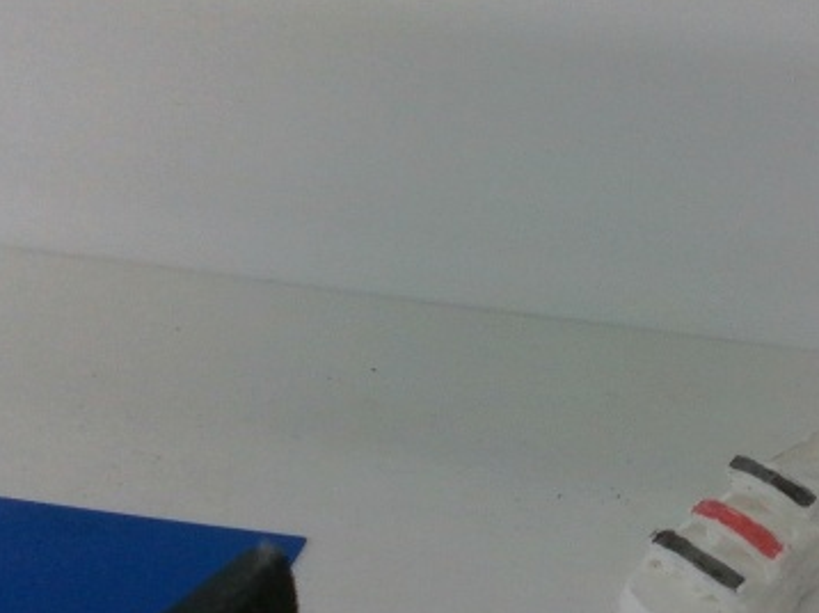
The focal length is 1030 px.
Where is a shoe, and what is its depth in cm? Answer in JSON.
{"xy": [740, 556], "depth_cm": 37.4}
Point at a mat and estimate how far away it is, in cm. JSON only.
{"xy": [37, 584], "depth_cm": 39.2}
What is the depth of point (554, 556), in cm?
43.3
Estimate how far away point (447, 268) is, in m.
0.668
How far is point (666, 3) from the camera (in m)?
0.583
